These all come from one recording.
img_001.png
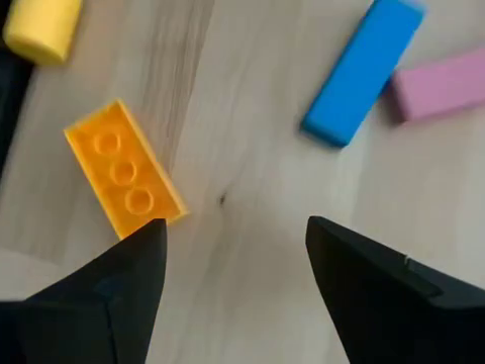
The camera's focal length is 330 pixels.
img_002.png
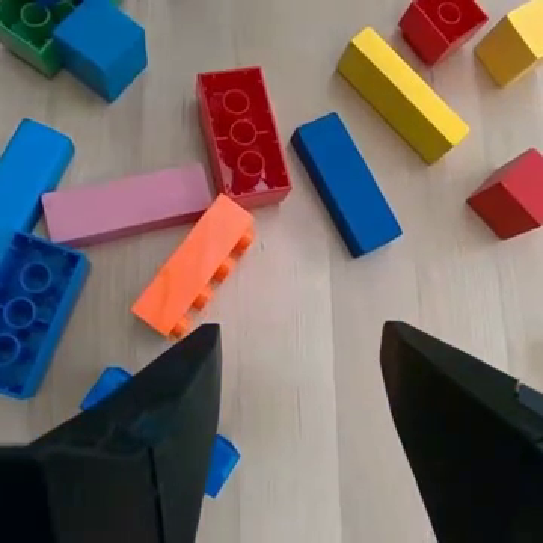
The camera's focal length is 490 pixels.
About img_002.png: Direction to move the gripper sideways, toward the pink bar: left.
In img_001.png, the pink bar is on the right.
